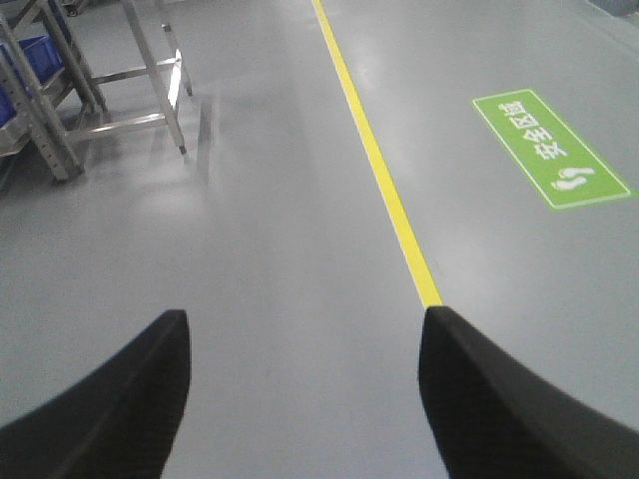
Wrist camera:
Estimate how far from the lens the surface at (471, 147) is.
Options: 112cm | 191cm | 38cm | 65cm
191cm

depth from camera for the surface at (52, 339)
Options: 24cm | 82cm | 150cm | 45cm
150cm

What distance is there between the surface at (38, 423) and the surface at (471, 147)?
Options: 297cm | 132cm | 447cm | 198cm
198cm

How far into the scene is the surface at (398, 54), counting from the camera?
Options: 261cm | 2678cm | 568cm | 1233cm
261cm

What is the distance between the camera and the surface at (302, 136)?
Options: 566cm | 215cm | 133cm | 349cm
215cm

